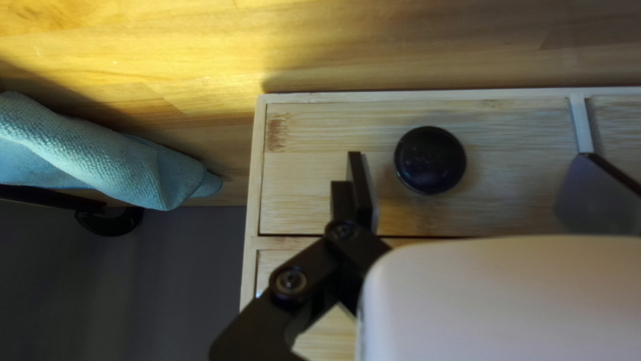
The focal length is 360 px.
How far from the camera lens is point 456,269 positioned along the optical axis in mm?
70

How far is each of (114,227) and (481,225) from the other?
63.4 cm

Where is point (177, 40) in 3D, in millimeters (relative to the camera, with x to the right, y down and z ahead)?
(-60, -57, 153)

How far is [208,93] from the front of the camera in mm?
201

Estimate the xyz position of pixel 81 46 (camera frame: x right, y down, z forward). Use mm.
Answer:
(-106, -57, 159)

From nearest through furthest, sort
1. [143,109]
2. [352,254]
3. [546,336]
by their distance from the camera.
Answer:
[546,336], [352,254], [143,109]

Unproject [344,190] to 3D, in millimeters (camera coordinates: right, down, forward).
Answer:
(10, 6, 126)

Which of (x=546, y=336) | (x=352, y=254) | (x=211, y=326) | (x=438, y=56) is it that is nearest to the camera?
(x=546, y=336)

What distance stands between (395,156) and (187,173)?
0.212 meters

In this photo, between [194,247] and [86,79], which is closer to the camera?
[86,79]

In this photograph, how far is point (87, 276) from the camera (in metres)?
0.651

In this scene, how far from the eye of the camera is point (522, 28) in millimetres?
140

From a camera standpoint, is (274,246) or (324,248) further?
(274,246)

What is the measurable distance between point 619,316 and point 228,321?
620mm

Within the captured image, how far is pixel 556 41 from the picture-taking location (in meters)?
0.148

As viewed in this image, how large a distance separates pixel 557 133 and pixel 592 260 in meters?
0.121

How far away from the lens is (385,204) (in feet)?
0.547

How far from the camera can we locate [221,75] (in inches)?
7.13

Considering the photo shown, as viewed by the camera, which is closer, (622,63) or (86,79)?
(622,63)

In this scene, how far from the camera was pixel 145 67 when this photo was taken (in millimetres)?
175

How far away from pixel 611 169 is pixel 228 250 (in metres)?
0.587

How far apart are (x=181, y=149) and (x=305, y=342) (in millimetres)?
207

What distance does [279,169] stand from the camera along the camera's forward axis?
0.177 meters
